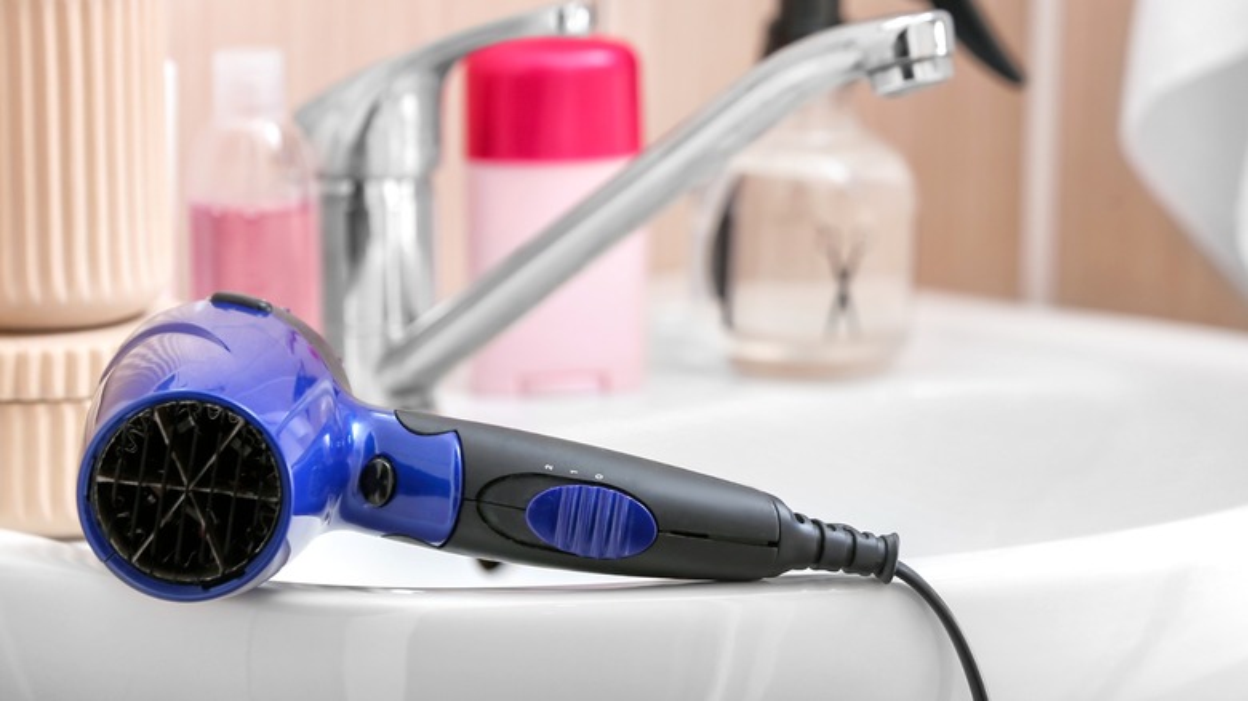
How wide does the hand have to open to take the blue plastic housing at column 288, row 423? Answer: It measures about 7.6 cm.
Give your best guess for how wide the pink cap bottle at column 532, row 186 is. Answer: 6.6 cm or so.
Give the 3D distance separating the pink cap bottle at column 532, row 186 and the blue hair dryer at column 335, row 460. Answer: They're about 31.3 cm apart.
